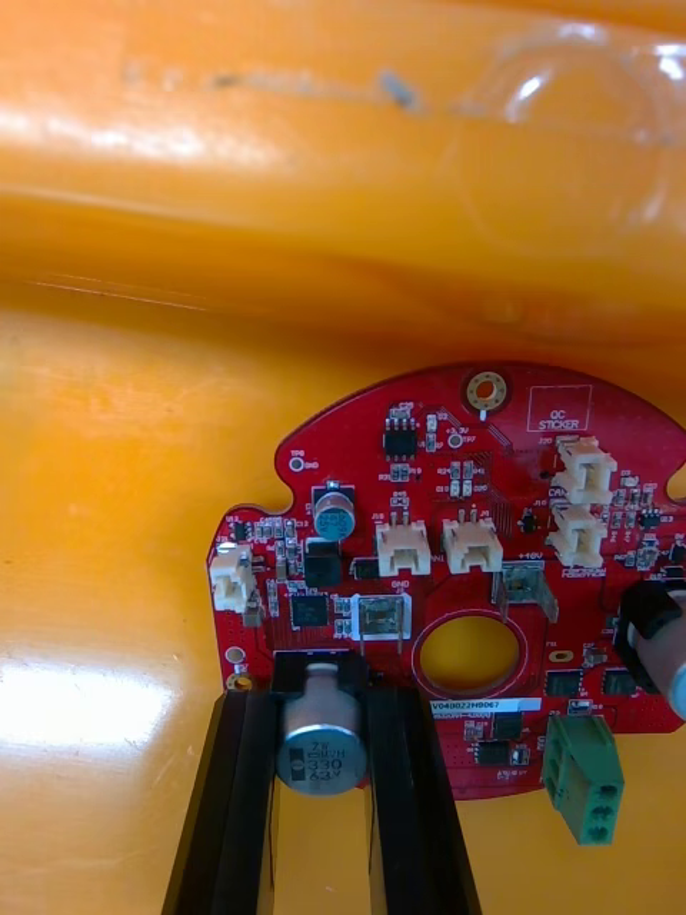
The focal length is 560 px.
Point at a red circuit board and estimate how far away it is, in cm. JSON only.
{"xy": [513, 459], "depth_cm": 9.1}
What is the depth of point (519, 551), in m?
0.10
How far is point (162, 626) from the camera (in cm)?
10.9
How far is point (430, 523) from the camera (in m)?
0.10
